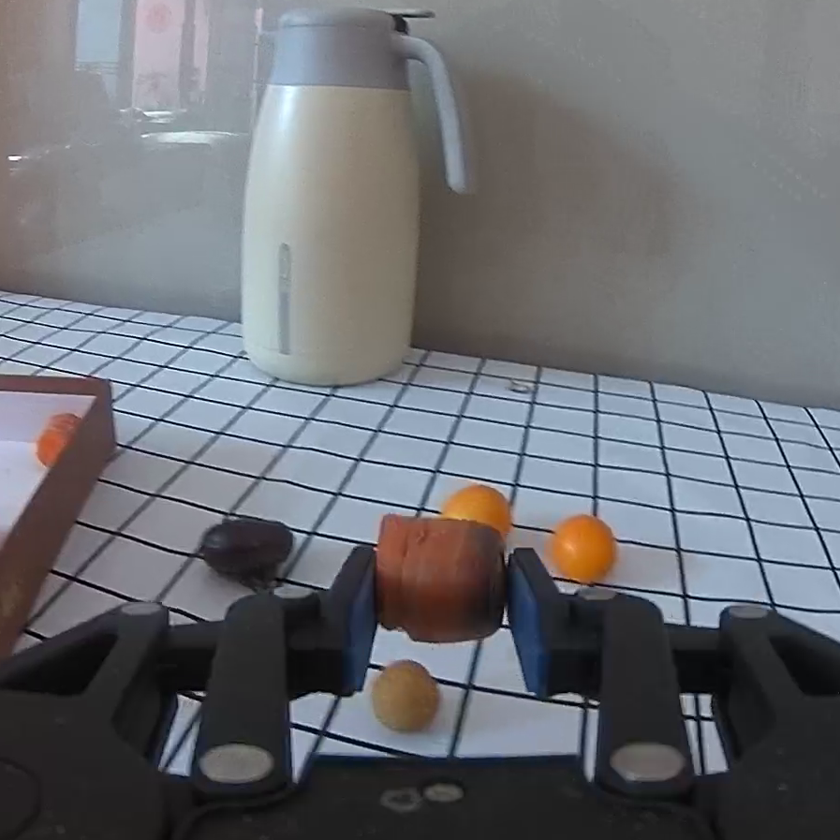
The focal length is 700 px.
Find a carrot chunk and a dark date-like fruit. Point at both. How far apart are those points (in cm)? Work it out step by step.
Carrot chunk: pixel (439, 581), depth ≈ 13.0 cm
Dark date-like fruit: pixel (249, 548), depth ≈ 29.4 cm
Offset across the image ≈ 9.1 cm
Depth offset = 29.4 − 13.0 = 16.4 cm
Straight-line distance = √(offset across the image² + depth offset²) = √(9.1² + 16.4²) = 18.8 cm
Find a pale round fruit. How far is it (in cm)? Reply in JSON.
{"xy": [406, 696], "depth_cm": 22.8}
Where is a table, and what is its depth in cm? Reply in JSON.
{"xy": [790, 513], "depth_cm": 39.3}
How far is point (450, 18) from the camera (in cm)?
51.2
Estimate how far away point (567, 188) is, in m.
0.546
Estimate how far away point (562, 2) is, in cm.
49.0
